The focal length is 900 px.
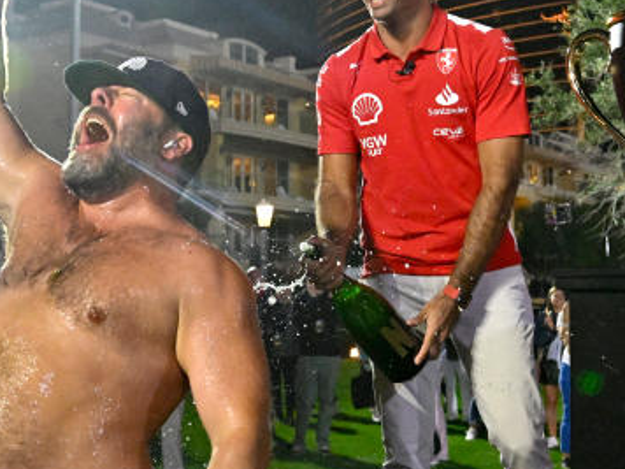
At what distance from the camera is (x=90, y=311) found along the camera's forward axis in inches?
68.2

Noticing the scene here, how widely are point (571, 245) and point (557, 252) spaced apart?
0.90m

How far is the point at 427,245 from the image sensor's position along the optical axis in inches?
114

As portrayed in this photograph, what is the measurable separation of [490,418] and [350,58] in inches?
52.0

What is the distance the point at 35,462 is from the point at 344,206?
1659 millimetres

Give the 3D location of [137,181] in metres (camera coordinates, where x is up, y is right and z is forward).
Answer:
(0.11, -0.35, 1.89)

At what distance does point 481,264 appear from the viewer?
2666 mm

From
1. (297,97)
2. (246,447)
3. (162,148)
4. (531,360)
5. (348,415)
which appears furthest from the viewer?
(297,97)

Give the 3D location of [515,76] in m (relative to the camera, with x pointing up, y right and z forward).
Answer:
(0.51, 0.65, 2.84)

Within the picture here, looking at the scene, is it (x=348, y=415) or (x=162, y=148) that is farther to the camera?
(x=348, y=415)

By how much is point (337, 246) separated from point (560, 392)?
871 cm

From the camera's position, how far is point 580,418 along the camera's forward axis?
2.00 meters

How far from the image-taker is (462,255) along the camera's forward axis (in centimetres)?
267

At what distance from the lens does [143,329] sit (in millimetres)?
1727

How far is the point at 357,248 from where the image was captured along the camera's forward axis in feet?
10.0

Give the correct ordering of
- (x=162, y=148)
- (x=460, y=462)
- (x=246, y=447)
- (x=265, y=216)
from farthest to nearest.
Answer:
(x=265, y=216) > (x=460, y=462) > (x=162, y=148) > (x=246, y=447)

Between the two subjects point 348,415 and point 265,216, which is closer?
point 348,415

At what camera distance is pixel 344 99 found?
3113mm

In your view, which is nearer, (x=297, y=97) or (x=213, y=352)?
(x=213, y=352)

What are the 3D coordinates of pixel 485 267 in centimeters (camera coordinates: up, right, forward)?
(-10, 54, 276)

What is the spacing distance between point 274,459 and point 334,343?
1.34 m

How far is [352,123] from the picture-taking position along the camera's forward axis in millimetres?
3108

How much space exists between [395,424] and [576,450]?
77 cm
